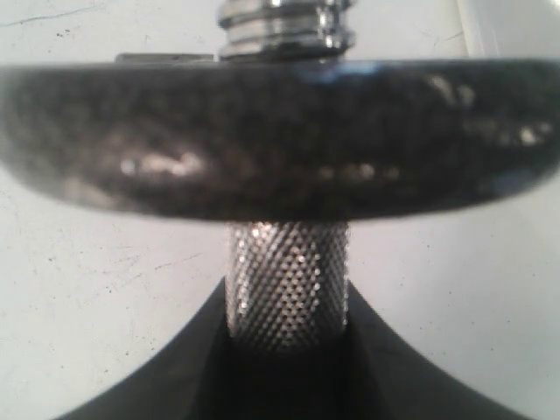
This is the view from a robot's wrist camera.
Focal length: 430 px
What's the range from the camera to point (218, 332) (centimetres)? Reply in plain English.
Seen from the camera, point (218, 332) lies at a depth of 8.3 cm.
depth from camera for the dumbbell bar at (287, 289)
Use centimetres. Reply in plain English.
Along the camera's viewing axis, the dumbbell bar at (287, 289) is 8.1 cm out.
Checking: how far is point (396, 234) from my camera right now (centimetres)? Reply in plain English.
From where the picture was taken, point (396, 234) is about 18.2 cm away.
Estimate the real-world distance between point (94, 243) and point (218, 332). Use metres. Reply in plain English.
Measured in 3D, the distance from point (94, 243) to point (218, 332) is 0.100 m.
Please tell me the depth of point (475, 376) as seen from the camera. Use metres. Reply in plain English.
The camera is separated from point (475, 376) by 0.179 m.
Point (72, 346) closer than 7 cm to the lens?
no
